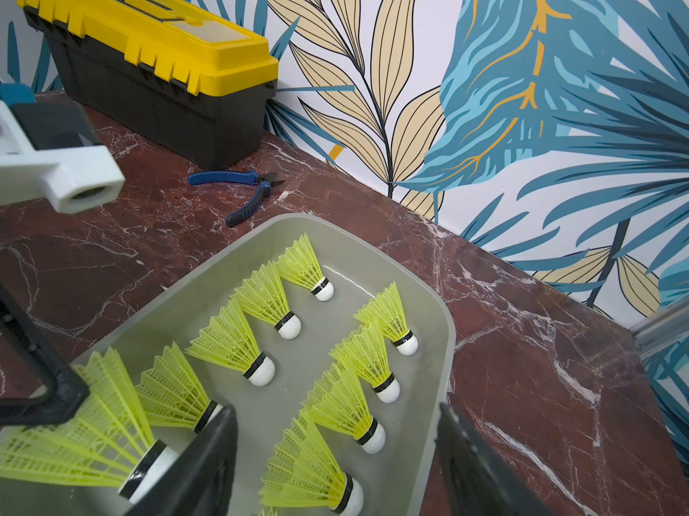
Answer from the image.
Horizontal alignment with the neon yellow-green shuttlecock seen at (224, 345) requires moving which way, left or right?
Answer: Left.
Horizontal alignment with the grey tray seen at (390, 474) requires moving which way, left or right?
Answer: Right.
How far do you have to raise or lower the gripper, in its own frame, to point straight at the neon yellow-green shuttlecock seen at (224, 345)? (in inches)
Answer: Down: 3.9 in.
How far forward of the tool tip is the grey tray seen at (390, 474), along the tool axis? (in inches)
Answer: 3.4 in.
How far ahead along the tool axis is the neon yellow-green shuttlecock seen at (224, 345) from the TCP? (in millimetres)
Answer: 139 mm.
